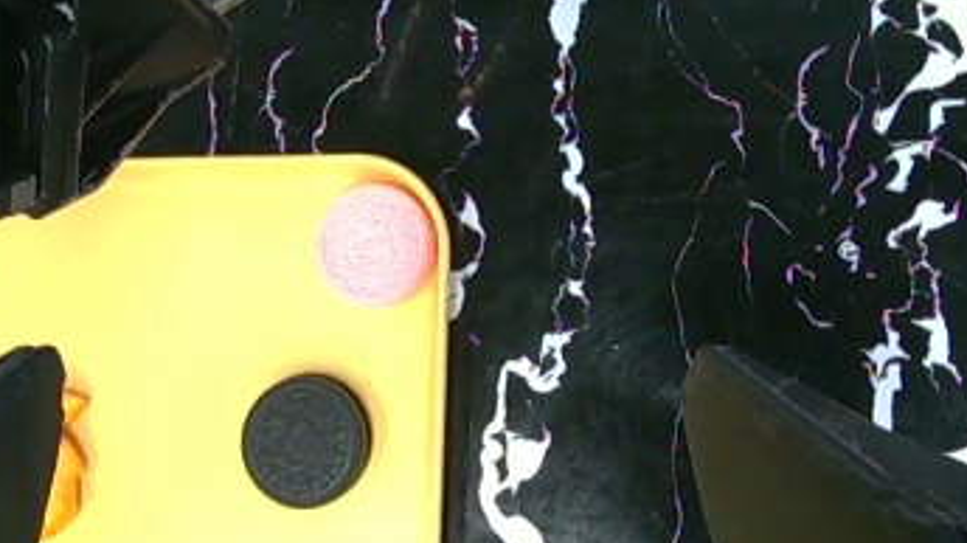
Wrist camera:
With the gripper fingers opening to 1 inch, is the black cookie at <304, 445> narrow enough to fit between them? Reply YES or NO.
NO.
Down or up in the picture: which way must the tray at <181, 296> go to end up at the black cookie?
Down.
If we moved the tray at <181, 296> instead of the camera, which way sideways would it need to go to be horizontally centred in the photo?
Right.
